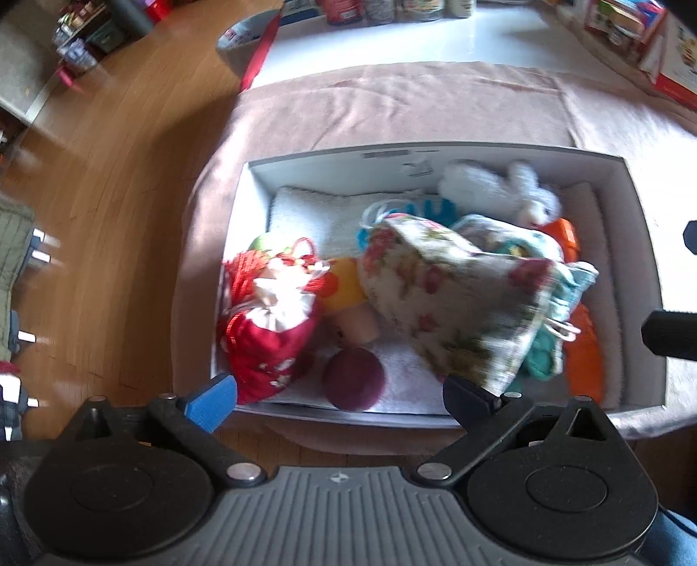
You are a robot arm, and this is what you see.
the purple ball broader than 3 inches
No.

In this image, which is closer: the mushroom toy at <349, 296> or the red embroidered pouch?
The red embroidered pouch.

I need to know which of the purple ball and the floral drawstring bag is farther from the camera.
The purple ball.

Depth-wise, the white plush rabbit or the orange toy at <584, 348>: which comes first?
The orange toy.

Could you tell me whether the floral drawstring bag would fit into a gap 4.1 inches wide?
Yes.

